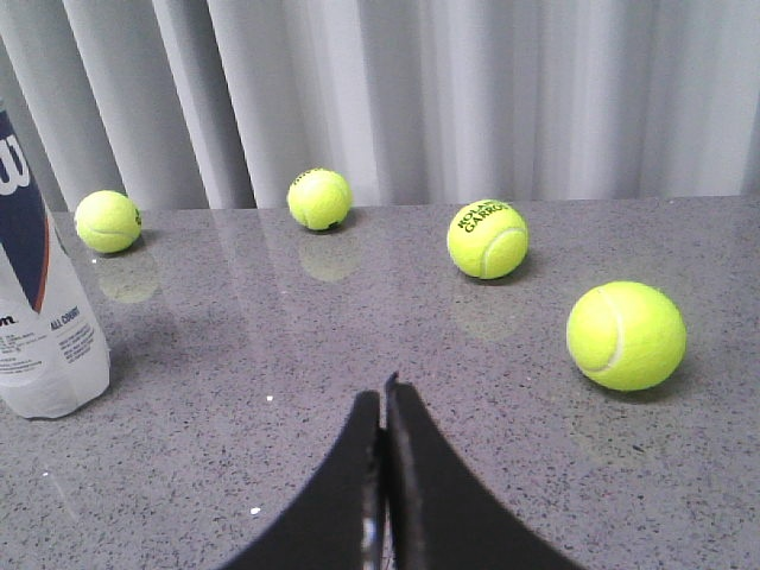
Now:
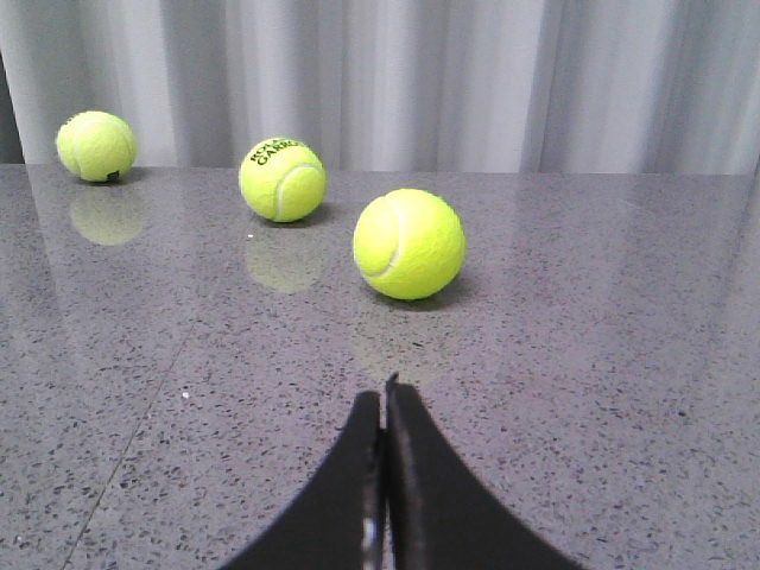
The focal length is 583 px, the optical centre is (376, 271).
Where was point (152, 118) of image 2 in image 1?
[360, 162]
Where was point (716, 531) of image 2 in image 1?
out of view
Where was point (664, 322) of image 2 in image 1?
out of view
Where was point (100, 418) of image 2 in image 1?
hidden
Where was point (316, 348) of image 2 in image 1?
[537, 446]
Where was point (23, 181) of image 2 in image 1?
[261, 230]
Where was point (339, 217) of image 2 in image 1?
[541, 270]
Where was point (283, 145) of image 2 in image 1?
[488, 211]
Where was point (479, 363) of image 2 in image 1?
[704, 479]
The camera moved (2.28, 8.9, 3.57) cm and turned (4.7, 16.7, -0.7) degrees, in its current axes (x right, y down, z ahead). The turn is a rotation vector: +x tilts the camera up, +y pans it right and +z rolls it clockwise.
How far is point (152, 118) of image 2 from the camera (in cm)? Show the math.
Same point in image 1: (360, 162)
Lens distortion: small
Corrected for the turn = (360, 162) rotated by (-4.7, -16.7, 0.7) degrees = (186, 206)
Shift in y = 206 - 118 = 88 px
Pixels from centre = 206 - 271 = -65 px
Depth = (focal length * move down - pixels from centre * move ahead) / shift = (583 * 8.9 - (-65) * 3.57) / 88 = (5188.7 - (-232.05)) / 88 = 5420.75 / 88 = 61.6 cm
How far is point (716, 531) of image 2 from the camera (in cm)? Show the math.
Same point in image 1: out of view, so can't triangulate
Depth ≈ 20.6 cm
